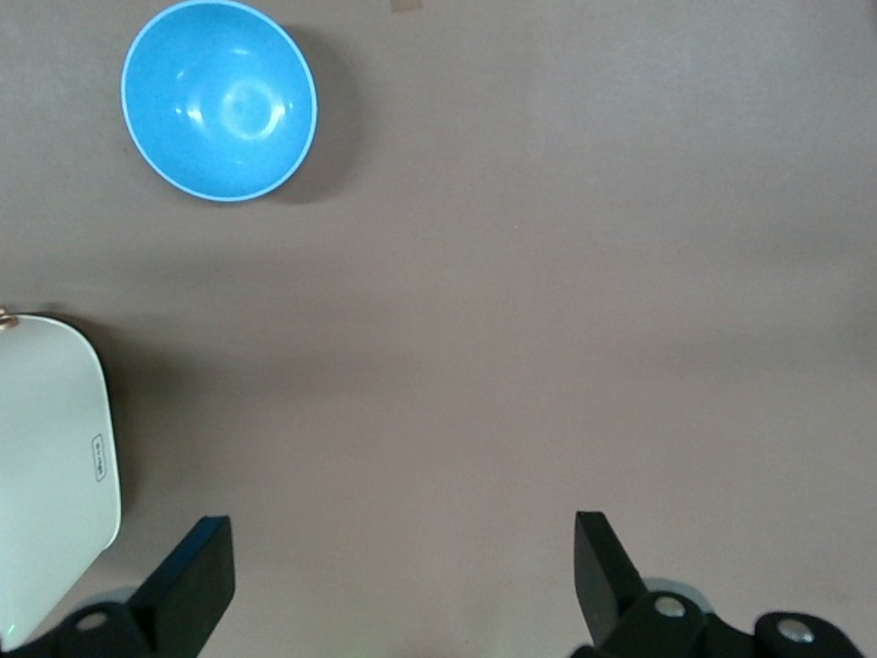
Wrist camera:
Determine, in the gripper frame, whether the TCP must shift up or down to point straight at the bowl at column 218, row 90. up
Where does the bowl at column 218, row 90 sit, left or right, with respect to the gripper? left
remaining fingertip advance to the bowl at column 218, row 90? 0.29 metres
